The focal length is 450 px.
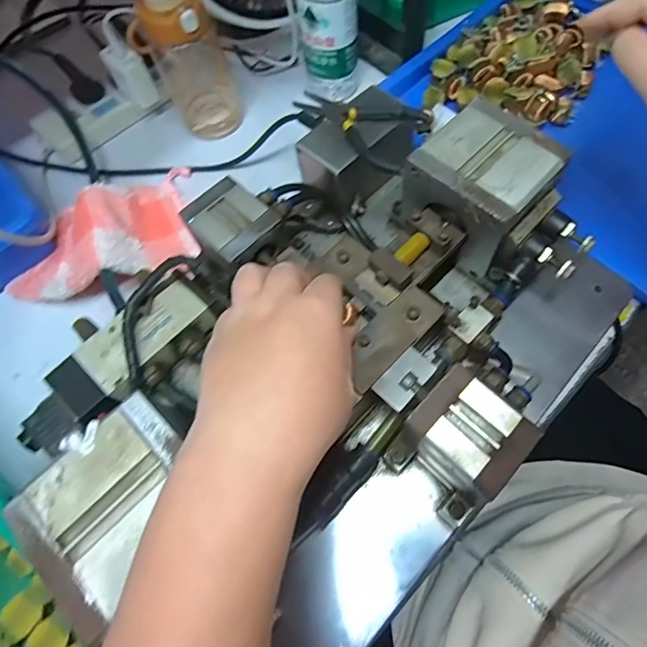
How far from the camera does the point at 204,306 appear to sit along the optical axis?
1.229ft

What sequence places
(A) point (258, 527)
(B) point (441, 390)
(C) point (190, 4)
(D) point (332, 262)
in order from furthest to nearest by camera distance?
1. (C) point (190, 4)
2. (D) point (332, 262)
3. (B) point (441, 390)
4. (A) point (258, 527)

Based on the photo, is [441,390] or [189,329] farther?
[189,329]

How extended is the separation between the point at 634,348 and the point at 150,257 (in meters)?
1.137

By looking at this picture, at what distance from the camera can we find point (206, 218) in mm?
355

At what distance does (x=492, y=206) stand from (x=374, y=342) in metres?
0.129

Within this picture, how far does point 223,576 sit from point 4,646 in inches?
10.90

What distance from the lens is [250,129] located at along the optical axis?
1.977ft

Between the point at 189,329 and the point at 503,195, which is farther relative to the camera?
the point at 189,329

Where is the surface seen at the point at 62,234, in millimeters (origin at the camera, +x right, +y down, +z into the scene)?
(-273, -95, 497)

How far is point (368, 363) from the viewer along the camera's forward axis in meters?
0.307

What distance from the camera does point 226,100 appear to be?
21.29 inches

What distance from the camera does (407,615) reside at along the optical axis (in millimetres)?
398

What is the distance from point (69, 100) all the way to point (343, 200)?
0.380m

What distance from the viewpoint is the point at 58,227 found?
1.660 ft

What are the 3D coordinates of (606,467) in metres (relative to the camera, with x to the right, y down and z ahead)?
(0.284, 0.145, 0.443)

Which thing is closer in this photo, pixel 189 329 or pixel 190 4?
pixel 189 329

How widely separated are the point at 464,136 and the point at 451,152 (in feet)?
0.064

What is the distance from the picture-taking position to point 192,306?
0.375m

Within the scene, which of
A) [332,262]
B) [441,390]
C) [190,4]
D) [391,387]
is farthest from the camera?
[190,4]

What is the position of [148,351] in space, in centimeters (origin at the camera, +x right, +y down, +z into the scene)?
(-13.1, 2.0, 35.8)

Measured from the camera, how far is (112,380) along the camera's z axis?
355 mm

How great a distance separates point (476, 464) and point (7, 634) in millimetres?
344
